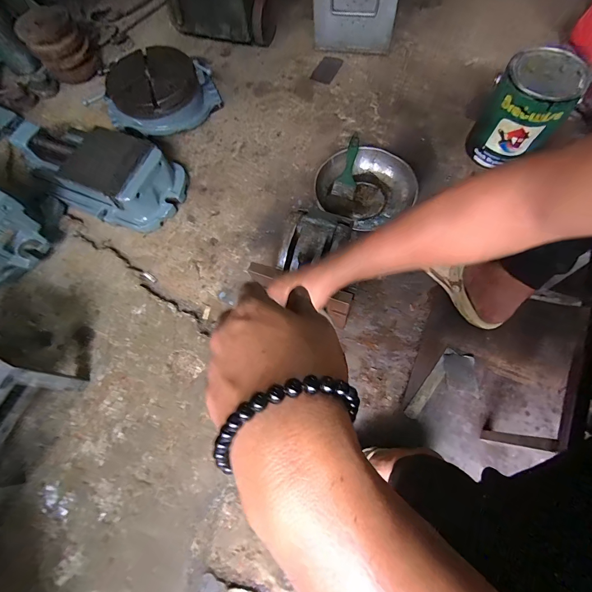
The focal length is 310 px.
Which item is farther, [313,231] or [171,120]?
[171,120]

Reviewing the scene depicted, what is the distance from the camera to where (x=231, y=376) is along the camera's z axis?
0.151 metres

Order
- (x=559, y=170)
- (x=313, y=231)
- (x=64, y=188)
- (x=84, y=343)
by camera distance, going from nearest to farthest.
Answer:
(x=559, y=170)
(x=313, y=231)
(x=84, y=343)
(x=64, y=188)

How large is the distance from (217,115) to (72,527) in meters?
1.106

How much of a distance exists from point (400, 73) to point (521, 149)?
545mm

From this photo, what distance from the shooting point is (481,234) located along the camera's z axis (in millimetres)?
296

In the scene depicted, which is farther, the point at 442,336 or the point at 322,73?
the point at 322,73

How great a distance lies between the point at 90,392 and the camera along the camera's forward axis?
2.210 feet

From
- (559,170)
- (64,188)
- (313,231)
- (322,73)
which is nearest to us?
(559,170)

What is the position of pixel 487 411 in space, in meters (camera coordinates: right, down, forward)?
(0.383, 0.232, 0.628)

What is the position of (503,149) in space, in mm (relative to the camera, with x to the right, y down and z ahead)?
(510, -361, 772)

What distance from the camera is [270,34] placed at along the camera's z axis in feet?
3.541

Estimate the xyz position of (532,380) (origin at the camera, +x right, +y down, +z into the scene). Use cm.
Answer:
(48.8, 17.4, 64.6)

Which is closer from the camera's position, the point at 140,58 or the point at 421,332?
the point at 421,332

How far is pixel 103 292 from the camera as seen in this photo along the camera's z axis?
2.513 ft

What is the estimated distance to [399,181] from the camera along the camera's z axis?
2.681 feet

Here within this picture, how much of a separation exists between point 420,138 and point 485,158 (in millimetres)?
192

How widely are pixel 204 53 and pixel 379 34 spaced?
721mm

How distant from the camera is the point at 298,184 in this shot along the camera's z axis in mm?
887

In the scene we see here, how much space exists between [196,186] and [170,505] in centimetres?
77.6

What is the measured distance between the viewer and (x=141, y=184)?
77.6 centimetres

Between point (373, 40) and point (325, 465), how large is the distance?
4.355 ft

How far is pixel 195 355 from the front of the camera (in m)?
0.691
